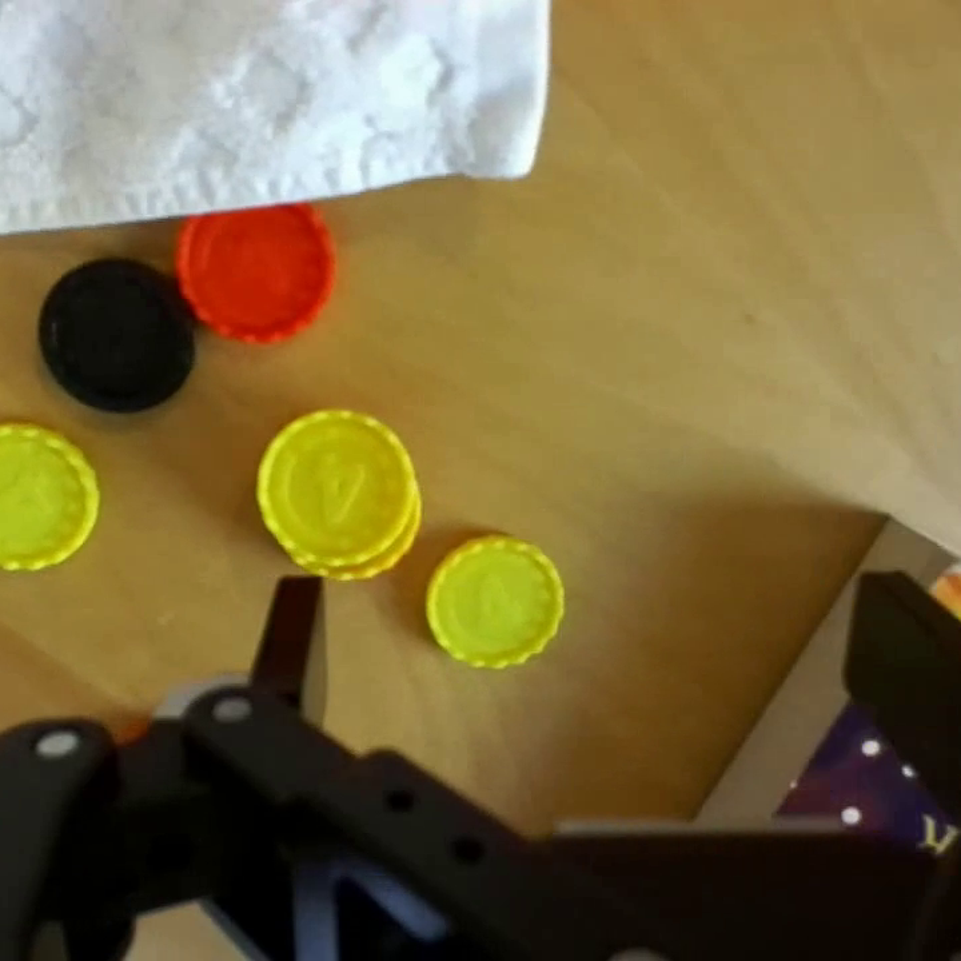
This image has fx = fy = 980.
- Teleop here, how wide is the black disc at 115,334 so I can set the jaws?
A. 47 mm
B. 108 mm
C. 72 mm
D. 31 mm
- D.
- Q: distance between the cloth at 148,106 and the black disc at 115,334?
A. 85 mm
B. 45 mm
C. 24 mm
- B.
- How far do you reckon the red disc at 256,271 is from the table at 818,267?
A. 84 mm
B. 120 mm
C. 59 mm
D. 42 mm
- B.
